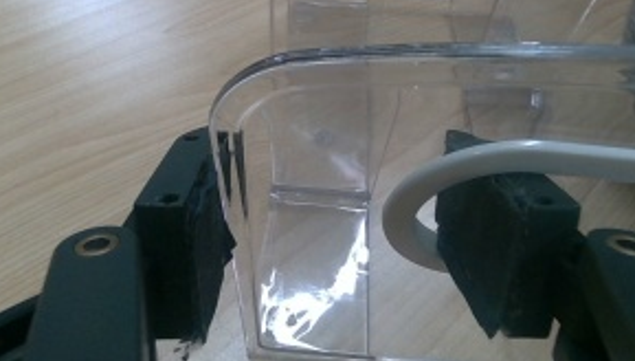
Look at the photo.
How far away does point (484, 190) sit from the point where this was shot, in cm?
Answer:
9.1
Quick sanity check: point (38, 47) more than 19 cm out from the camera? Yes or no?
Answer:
Yes
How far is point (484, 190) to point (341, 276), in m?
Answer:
0.123
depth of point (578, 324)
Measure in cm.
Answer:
7.7
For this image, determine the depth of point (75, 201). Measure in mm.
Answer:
220
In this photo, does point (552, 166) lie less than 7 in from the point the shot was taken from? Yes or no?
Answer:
Yes
